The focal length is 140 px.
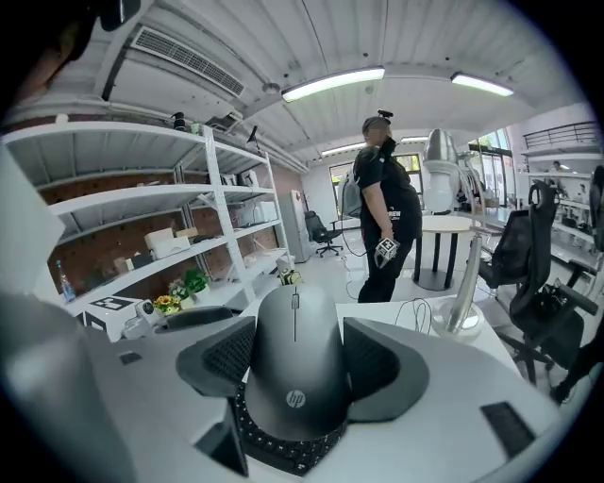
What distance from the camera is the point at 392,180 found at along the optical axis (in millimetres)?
703

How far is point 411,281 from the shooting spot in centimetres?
160.9

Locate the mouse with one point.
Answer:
[294,372]

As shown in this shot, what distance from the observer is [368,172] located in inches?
27.63

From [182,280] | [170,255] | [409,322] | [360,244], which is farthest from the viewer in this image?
[360,244]

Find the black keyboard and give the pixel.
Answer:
[280,453]

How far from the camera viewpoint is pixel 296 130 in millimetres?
2697

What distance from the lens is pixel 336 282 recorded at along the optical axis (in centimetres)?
207.1

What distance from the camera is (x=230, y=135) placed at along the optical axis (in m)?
1.707

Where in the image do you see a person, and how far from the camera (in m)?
(388, 218), 0.724 m

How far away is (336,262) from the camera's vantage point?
9.082 feet

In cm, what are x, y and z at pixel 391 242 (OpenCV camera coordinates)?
(47.5, -3.3, 67.5)

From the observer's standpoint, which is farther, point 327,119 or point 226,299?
point 327,119

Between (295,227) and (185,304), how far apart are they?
7.622 feet

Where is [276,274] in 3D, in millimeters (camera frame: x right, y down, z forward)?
(-390, 414, 2344)

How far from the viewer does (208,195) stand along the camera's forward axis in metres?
1.151

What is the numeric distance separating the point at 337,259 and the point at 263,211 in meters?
1.853

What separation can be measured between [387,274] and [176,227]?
192.6cm

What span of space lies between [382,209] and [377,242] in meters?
0.210

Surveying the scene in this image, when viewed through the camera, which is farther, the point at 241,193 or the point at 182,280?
the point at 241,193
